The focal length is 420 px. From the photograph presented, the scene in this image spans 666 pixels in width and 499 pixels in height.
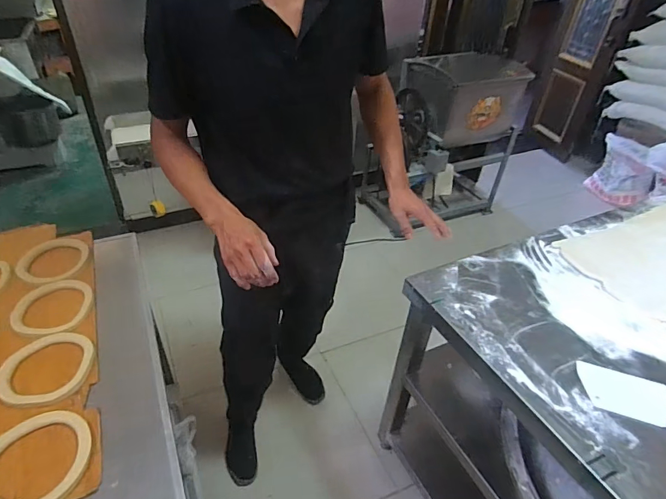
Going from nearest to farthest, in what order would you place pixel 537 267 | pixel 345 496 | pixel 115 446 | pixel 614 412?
pixel 115 446 < pixel 614 412 < pixel 537 267 < pixel 345 496

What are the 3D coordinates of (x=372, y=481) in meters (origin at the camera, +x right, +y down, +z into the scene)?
(0.130, 0.796, 1.460)

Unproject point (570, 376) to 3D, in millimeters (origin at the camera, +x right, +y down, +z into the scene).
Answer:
(467, 252, 883)

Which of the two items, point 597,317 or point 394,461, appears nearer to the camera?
point 597,317

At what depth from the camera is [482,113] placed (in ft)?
7.841

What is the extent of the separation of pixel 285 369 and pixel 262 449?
30.4 cm

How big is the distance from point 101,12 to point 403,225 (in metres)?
1.927

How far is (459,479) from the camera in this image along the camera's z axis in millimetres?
1340

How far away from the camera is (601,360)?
0.927 meters

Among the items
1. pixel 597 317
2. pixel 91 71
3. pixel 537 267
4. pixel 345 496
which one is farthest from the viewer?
pixel 91 71

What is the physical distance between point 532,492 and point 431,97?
2.039m

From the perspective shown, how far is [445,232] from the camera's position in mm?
1056

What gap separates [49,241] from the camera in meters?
1.032

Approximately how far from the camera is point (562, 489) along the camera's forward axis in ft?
3.386

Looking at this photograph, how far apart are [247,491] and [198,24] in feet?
4.685

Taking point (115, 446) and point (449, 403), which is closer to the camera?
point (115, 446)

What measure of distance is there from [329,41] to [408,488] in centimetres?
135.3

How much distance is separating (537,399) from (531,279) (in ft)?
1.180

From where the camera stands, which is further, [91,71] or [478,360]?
[91,71]

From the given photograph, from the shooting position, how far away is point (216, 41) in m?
0.740

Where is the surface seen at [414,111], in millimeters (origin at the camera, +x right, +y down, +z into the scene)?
(466, -798, 2495)

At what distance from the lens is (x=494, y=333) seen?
0.955m

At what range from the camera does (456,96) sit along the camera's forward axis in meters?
2.323
